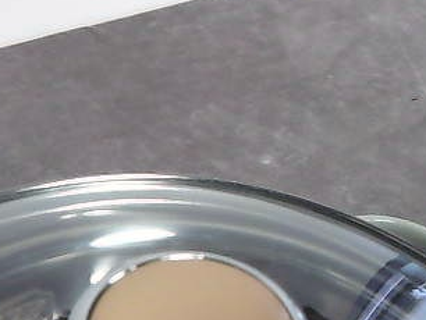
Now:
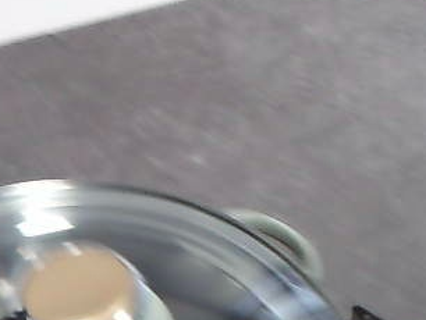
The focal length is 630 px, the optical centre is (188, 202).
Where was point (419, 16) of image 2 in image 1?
out of view
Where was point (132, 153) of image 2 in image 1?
[190, 155]
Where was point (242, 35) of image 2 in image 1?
[301, 26]
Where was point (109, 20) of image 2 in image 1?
[152, 13]
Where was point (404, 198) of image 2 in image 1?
out of view
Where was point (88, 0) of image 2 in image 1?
out of view
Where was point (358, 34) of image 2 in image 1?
out of view
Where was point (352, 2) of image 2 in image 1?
out of view
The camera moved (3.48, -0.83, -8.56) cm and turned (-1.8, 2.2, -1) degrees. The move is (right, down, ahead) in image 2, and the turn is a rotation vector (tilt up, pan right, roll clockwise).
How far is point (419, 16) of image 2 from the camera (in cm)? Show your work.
In image 1: out of view, so can't triangulate
Depth ≈ 87.6 cm
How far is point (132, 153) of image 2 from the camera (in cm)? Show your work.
In image 1: (190, 155)
Lens distortion: small
Corrected for the turn = (190, 155) rotated by (1.8, -2.2, 1) degrees = (167, 135)
Disparity in x = 167 - 132 = 35 px
Pixels from centre = 167 - 188 = -21 px
Depth = (focal length * move right - pixels from centre * move ahead) / disparity = (630 * 3.48 - (-21) * (-8.56)) / 35 = (2192.4 - 179.76) / 35 = 2012.64 / 35 = 57.5 cm
